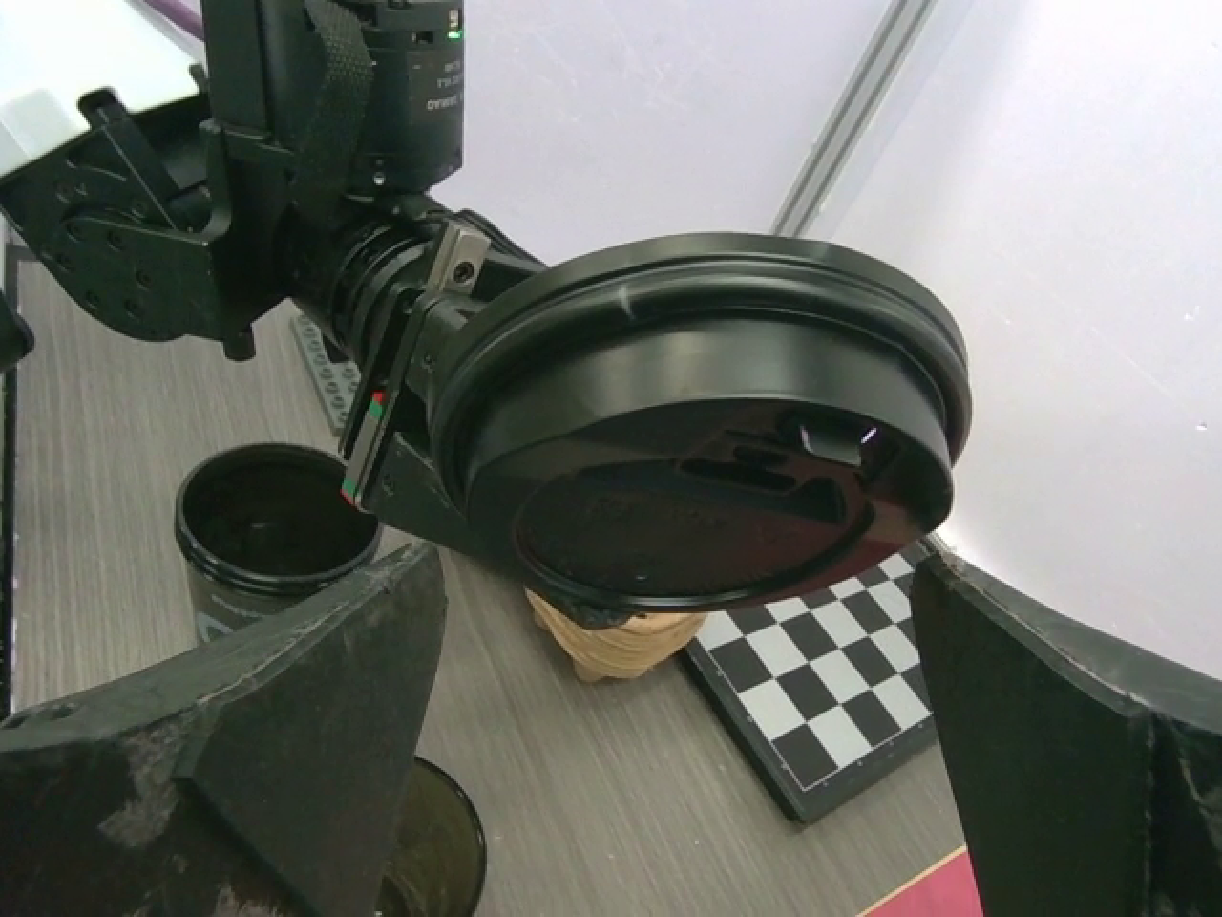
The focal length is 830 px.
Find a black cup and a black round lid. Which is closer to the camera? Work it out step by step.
Black cup: pixel (272, 535), depth ≈ 43.1 cm
Black round lid: pixel (705, 405), depth ≈ 10.8 cm
Compare the depths: 10.8 < 43.1
Answer: black round lid
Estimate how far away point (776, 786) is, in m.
0.498
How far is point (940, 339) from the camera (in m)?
0.120
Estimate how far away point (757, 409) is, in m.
0.110
